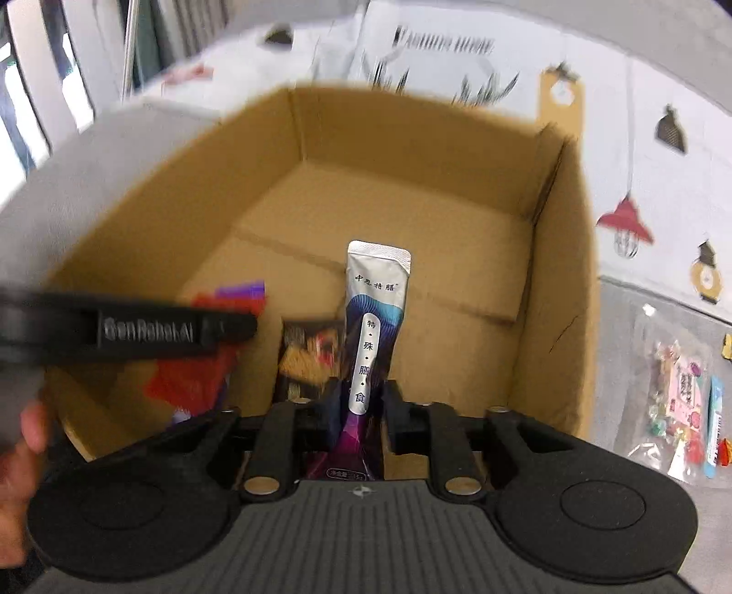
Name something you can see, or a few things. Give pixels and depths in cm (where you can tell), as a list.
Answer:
- white printed cloth [653, 91]
- dark snack packet [309, 354]: 19.9 cm
- open cardboard box [558, 256]: 18.7 cm

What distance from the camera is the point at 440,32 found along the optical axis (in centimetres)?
31.4

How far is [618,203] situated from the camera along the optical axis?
11.58 inches

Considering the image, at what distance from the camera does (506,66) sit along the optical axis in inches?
11.89

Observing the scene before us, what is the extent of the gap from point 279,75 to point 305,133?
9.5cm

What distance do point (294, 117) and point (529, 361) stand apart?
1.035 feet

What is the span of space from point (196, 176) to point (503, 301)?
26.2cm

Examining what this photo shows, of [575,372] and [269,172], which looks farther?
[269,172]

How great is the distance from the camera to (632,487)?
45 mm

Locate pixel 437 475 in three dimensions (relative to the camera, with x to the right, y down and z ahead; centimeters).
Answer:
(1.4, 3.3, 6.1)

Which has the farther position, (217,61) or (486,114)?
(217,61)

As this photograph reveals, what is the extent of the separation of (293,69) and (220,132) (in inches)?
6.91

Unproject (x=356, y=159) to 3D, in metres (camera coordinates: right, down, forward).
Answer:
(-0.010, -0.153, 0.331)

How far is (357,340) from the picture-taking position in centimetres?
15.0

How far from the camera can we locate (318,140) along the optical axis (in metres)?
0.33

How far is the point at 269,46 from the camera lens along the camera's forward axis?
1.127 ft

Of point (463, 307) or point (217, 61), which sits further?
point (217, 61)

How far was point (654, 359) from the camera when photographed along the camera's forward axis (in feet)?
0.76
